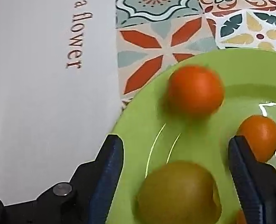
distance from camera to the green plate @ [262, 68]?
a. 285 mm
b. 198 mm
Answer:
b. 198 mm
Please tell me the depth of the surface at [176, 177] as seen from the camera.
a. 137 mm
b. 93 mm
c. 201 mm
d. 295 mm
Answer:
a. 137 mm
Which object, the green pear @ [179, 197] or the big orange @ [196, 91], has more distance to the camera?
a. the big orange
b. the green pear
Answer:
a. the big orange
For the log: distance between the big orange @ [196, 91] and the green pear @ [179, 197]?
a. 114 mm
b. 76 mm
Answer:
b. 76 mm
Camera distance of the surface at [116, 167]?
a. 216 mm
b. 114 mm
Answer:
b. 114 mm
